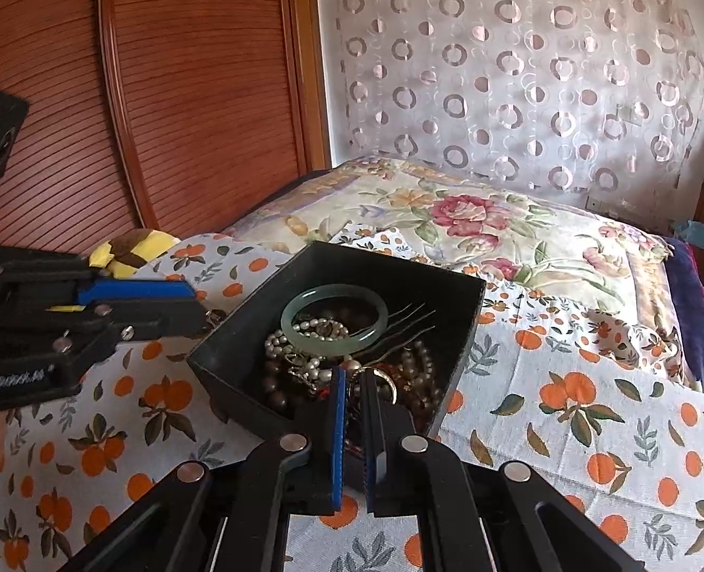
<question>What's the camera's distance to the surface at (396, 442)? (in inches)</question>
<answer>3.2 in.</answer>
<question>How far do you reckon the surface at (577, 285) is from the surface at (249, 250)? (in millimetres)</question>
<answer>744 mm.</answer>
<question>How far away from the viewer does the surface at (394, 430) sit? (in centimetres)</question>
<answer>8.5 cm.</answer>
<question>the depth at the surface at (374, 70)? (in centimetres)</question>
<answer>177.2 cm.</answer>
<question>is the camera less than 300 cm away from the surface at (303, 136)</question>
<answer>Yes.</answer>
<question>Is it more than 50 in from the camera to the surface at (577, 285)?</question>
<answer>No.</answer>
